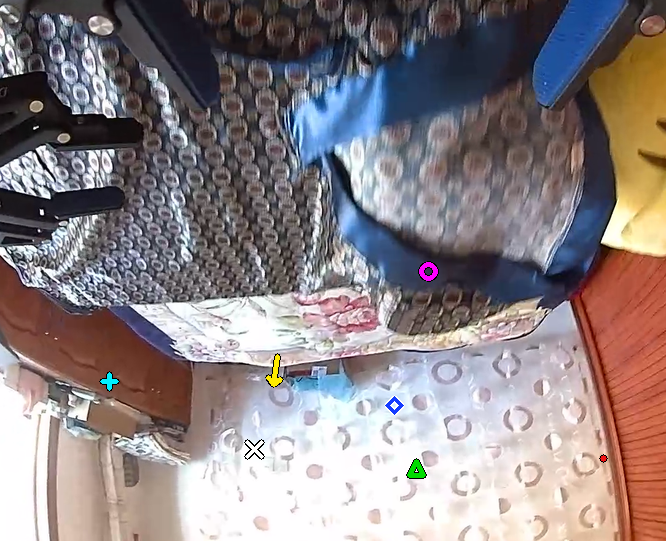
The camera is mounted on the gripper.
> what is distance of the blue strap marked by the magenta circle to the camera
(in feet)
Approx. 0.8 feet.
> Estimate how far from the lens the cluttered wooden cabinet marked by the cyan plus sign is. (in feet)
Approx. 5.2 feet.
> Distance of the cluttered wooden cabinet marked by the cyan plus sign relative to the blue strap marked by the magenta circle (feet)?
Approx. 6.1 feet.
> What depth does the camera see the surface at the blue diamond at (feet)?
Approx. 6.3 feet.
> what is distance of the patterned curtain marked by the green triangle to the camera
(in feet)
Approx. 5.6 feet.
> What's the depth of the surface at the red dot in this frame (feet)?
Approx. 4.7 feet.
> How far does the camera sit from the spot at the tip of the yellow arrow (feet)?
Approx. 6.9 feet.
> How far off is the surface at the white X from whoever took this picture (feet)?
Approx. 6.3 feet.
